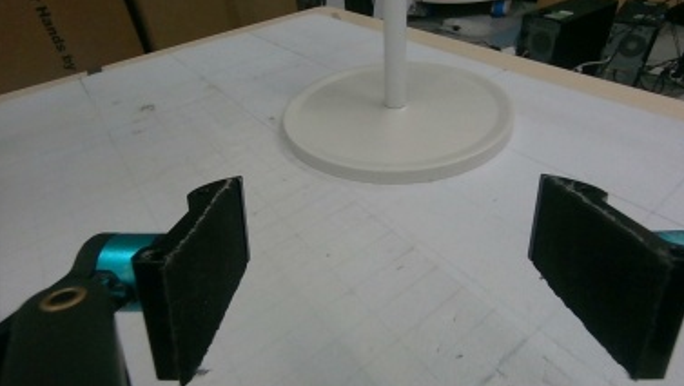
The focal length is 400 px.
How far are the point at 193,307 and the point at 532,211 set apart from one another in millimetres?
233

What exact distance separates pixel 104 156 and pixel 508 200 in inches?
13.66

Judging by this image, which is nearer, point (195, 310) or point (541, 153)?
point (195, 310)

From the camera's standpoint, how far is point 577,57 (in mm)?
1622

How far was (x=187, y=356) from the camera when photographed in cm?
7.3

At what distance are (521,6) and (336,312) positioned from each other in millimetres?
3065

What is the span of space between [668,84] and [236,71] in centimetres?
189.4

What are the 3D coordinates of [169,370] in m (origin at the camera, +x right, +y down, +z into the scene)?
(-0.030, 0.031, 0.070)

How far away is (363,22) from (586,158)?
43.3 cm

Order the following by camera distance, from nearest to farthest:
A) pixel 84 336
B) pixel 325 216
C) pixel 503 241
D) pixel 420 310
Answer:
pixel 84 336
pixel 420 310
pixel 503 241
pixel 325 216

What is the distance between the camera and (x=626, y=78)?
1.578 meters

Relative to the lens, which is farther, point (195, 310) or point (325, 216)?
point (325, 216)

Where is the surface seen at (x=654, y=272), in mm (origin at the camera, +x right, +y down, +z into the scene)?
(51, 13, 64)

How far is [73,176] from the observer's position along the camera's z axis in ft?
1.116

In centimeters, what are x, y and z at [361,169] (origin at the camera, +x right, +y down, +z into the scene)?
(1.5, -1.7, 28.9)

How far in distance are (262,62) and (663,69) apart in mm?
2025

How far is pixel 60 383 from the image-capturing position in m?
0.046

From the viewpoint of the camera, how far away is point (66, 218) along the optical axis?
0.970ft

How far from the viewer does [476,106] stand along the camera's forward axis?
0.345 meters

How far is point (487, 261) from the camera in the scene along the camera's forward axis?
0.224m

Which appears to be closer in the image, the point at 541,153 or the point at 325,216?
the point at 325,216

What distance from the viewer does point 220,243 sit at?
0.088 meters

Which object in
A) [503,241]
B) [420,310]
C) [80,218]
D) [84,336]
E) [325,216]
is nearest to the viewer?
[84,336]
